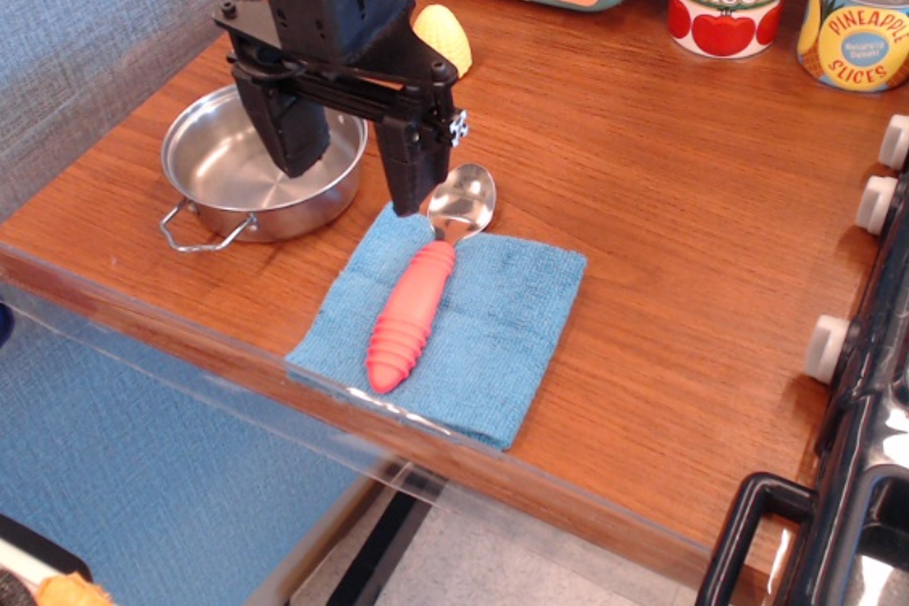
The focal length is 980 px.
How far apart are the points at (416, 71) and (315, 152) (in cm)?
9.3
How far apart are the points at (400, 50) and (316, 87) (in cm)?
4.2
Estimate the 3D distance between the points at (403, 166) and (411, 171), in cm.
0.3
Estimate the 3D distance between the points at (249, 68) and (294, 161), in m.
0.045
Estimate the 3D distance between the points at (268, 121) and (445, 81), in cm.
8.7
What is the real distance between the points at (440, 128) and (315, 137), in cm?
8.4
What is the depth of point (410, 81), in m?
0.325
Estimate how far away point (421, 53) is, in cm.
33.3
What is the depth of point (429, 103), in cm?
33.8
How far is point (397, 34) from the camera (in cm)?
34.3
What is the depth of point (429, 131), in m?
0.341
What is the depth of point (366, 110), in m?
0.352
